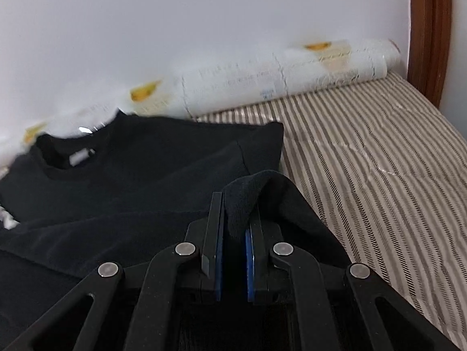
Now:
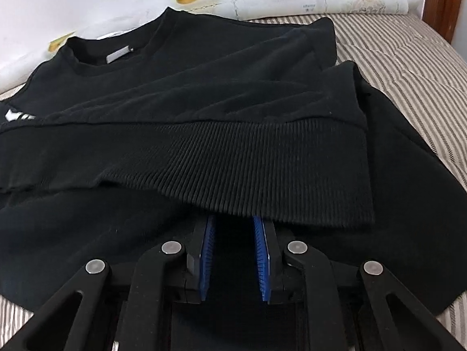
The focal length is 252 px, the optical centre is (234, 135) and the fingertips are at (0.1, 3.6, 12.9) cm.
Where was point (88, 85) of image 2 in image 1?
[54, 188]
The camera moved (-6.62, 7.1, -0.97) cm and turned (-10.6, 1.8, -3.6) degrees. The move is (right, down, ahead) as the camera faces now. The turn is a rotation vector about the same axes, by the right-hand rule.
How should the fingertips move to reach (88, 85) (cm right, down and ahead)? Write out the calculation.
Match in image 1: (54, 188)
Lens distortion: too large to triangulate
Depth by eye ≈ 26.3 cm
Right of the camera ≈ -17.6 cm
Down from the camera ≈ -6.1 cm
Offset = (right, down, depth) - fingertips = (-17.6, -6.1, 26.3) - (0.1, 3.6, 12.9) = (-17.7, -9.7, 13.4) cm
Between the fingers? no
